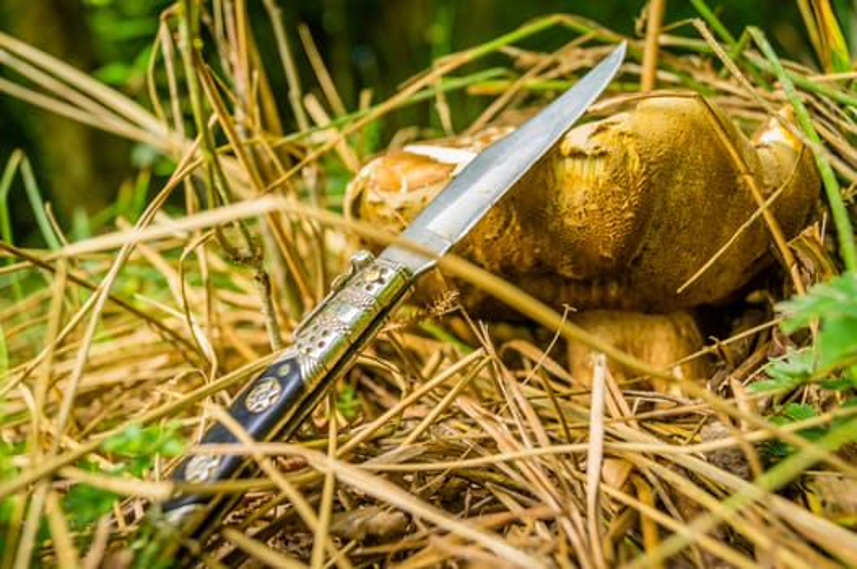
What's the span of the folding knife seen at x=371, y=301 along its longest direction?
1) 13.2 cm
2) 20.0 cm
2)
Figure out the length of the steel blade seen at x=496, y=171.
1) 10.3 cm
2) 5.7 cm
1)
